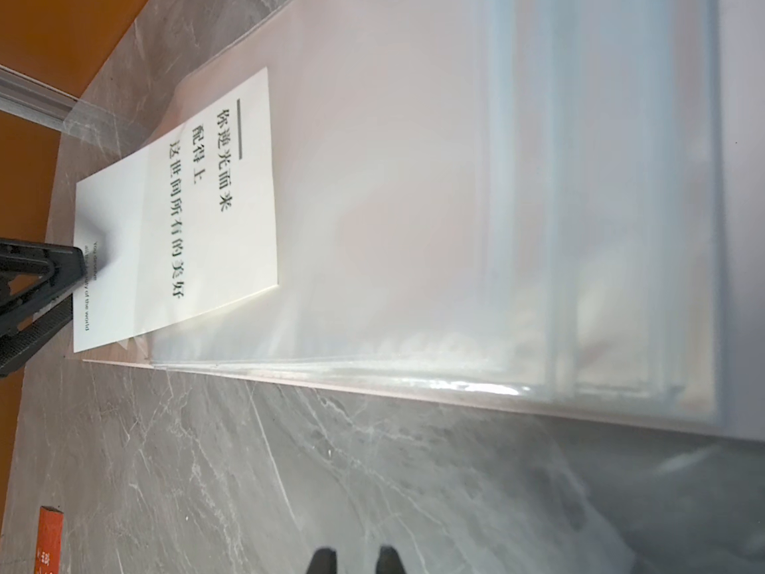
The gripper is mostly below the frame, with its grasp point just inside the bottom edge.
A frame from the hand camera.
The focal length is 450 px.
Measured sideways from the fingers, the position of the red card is 28 centimetres to the left.
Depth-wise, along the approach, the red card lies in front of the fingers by 23 centimetres.
